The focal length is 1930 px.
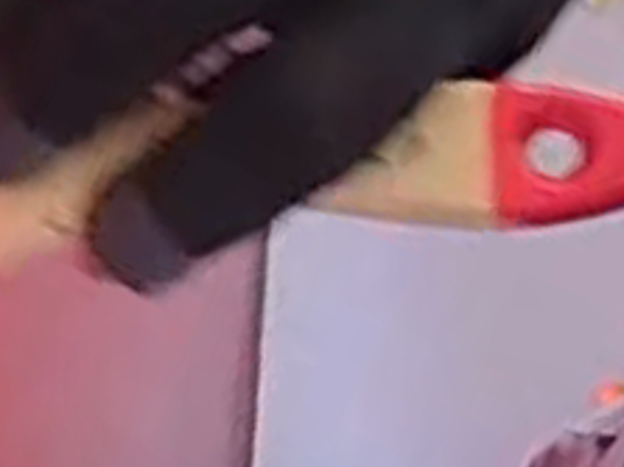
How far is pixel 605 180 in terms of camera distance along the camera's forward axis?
0.312m

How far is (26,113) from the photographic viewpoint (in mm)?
301

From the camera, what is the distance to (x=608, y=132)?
0.313 m

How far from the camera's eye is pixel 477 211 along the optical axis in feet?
1.022

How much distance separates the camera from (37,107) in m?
0.300

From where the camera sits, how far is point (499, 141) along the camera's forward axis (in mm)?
313

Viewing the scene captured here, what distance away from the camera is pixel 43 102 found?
300 millimetres

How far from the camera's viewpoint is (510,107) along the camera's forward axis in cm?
31.4
